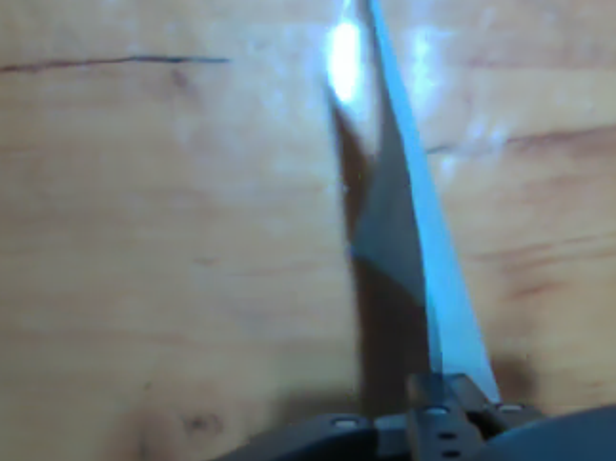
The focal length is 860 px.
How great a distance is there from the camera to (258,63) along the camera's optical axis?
53.9 cm

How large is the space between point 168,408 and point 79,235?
124mm

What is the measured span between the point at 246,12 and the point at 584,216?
246mm

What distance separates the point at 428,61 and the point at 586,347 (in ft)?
0.666

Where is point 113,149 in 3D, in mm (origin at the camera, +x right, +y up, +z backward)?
(-123, 51, -543)

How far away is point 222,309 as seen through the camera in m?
0.547

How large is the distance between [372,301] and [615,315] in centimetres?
14.9

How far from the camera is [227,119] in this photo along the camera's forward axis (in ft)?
1.775

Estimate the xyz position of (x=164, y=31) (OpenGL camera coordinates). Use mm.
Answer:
(-90, 126, -540)

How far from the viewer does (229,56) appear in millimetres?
539

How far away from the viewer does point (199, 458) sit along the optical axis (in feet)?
1.808

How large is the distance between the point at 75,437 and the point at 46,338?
6.5 centimetres

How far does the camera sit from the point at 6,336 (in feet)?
1.803

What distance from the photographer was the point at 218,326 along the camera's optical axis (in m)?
0.547

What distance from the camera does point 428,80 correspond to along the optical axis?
53.7 cm

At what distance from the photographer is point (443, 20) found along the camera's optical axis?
0.535 meters

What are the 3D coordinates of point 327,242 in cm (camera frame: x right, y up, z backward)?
(1.2, -0.8, -54.4)

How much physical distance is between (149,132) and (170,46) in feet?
0.183
